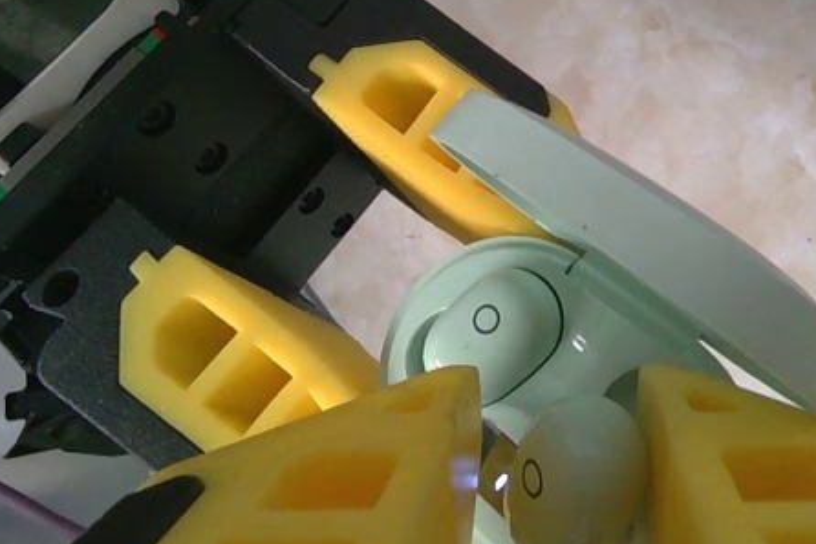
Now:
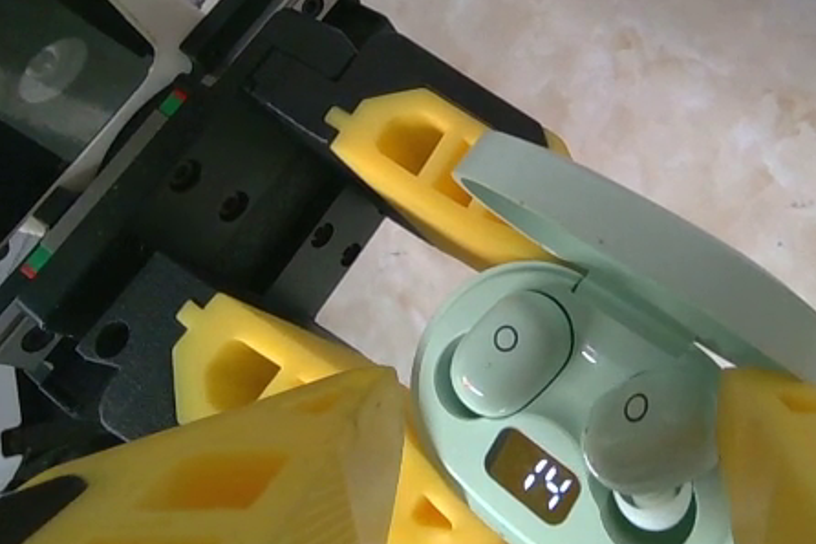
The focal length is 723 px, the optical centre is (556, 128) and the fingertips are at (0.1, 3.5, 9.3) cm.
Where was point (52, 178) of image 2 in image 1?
[5, 101]
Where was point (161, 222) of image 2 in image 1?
[129, 168]
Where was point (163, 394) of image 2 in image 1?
[107, 351]
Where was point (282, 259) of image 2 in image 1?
[266, 222]
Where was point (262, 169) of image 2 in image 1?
[245, 121]
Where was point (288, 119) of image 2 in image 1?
[269, 65]
